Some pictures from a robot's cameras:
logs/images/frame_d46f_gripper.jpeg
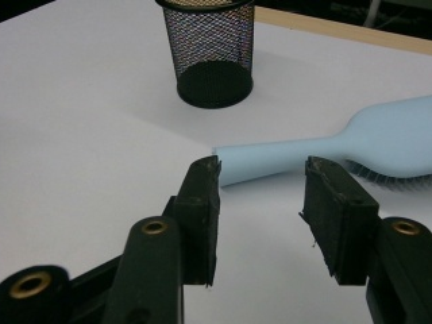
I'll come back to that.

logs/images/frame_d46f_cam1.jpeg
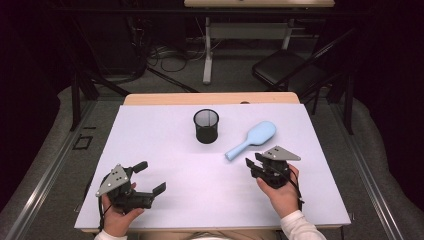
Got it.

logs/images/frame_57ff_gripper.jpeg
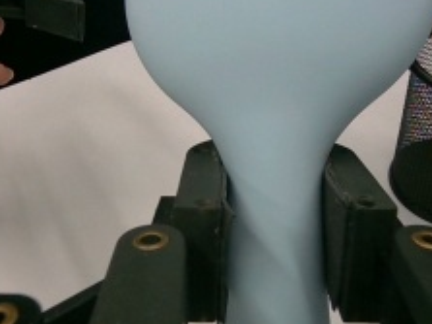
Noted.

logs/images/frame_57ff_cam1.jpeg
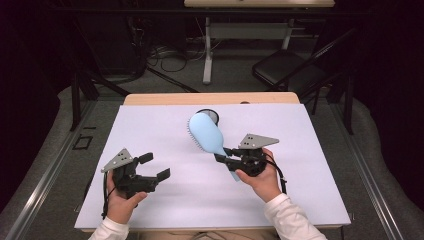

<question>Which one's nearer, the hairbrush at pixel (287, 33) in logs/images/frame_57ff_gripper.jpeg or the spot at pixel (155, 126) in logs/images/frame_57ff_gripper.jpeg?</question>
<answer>The hairbrush at pixel (287, 33) in logs/images/frame_57ff_gripper.jpeg.</answer>
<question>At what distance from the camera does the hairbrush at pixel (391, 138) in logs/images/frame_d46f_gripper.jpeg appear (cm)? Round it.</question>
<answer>20 centimeters.</answer>
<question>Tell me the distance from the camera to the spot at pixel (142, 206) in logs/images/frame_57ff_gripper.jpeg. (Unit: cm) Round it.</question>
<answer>31 centimeters.</answer>
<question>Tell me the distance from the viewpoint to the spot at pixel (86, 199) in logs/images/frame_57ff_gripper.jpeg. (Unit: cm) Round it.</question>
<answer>32 centimeters.</answer>
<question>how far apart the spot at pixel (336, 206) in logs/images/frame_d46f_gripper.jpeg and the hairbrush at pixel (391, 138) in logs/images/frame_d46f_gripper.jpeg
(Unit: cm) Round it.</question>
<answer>16 centimeters.</answer>
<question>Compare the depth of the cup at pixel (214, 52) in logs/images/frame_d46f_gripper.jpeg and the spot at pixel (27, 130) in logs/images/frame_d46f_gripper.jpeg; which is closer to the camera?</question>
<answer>The cup at pixel (214, 52) in logs/images/frame_d46f_gripper.jpeg.</answer>
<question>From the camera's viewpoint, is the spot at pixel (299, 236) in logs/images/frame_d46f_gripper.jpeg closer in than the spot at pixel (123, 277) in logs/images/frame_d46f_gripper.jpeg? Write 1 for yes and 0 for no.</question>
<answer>0</answer>
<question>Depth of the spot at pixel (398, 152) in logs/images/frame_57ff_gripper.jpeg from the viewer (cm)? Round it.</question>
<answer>27 centimeters.</answer>
